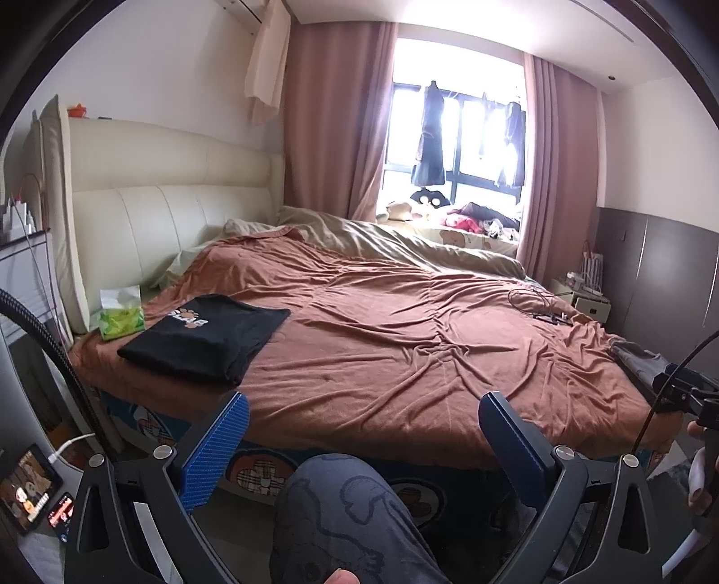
In this image, which is closer: the spot at (238, 484) or the bed at (405, 360)?
=> That's the spot at (238, 484).
Of the spot at (425, 273) and the spot at (543, 376), which sits deeper in the scene?
=> The spot at (425, 273) is the farther one.
I want to know how far the bed at (405, 360) is from the spot at (345, 188). [inches]
=> roughly 61.1 in
Can you tell how far the spot at (273, 413) is from the camera in inches?
=> Depth: 14.7 in.
Need the closer of the spot at (345, 188) and the spot at (228, 336) to the camera.
=> It's the spot at (228, 336).
